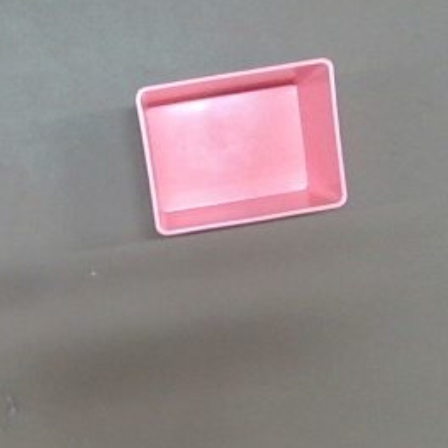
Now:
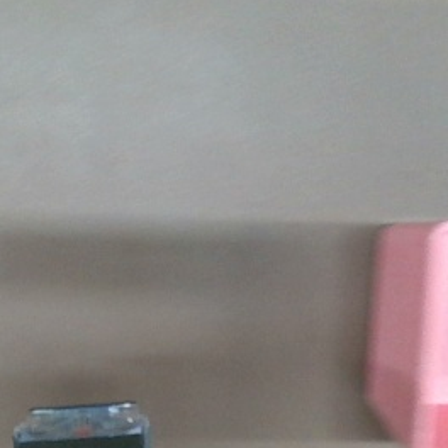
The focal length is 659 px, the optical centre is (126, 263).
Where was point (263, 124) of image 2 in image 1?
[57, 59]
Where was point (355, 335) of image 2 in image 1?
[140, 174]
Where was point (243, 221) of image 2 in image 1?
[58, 118]
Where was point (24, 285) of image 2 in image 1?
out of view
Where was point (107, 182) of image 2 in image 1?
out of view
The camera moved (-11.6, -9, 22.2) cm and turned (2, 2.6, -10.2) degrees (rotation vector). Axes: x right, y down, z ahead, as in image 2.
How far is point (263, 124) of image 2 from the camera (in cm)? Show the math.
Match in image 1: (57, 59)
Lens distortion: small
With the camera's turn undone = (57, 59) rotated by (-2, -2.6, 10.2) degrees = (63, 71)
Shift in x = 63 - 263 = -200 px
Pixels from centre = 63 - 126 = -63 px
Depth = (focal length · move right - pixels from centre · move ahead) / shift = (659 · (-11.6) - (-63) · 22.2) / (-200) = (-7644.4 - (-1398.6)) / (-200) = -6245.8 / (-200) = 31.2 cm
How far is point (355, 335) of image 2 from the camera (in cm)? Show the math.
Match in image 1: (140, 174)
Lens distortion: small
With the camera's turn undone = (140, 174) rotated by (-2, -2.6, 10.2) degrees = (124, 198)
Shift in x = 124 - 355 = -231 px
Pixels from centre = 124 - 126 = -2 px
Depth = (focal length · move right - pixels from centre · move ahead) / shift = (659 · (-11.6) - (-2) · 22.2) / (-231) = (-7644.4 - (-44.4)) / (-231) = -7600 / (-231) = 32.9 cm
